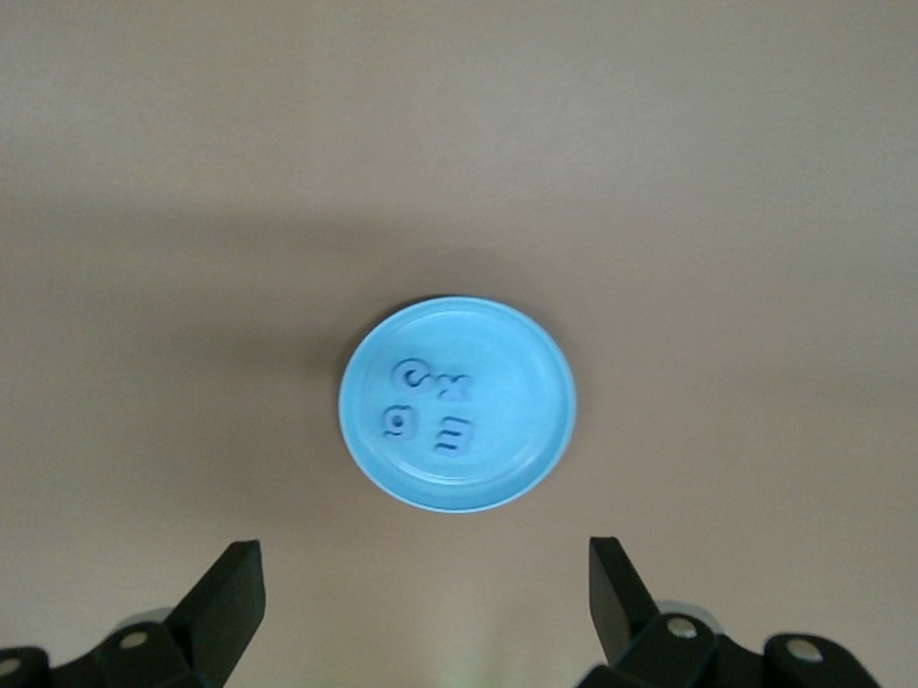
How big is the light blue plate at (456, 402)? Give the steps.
True span ≈ 19.9 cm
Opposite edges: (339, 404), (575, 404)
Apparent span = 575 − 339 = 236 px
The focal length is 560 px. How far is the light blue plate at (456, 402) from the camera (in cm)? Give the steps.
Depth = focal length × true span ÷ apparent span = 560 × 19.9 ÷ 236 = 47.2 cm
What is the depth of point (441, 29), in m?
0.405
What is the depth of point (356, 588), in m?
0.550
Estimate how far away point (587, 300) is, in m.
0.469
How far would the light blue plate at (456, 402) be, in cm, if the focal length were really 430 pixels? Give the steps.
Depth = focal length × true span ÷ apparent span = 430 × 19.9 ÷ 236 = 36.3 cm
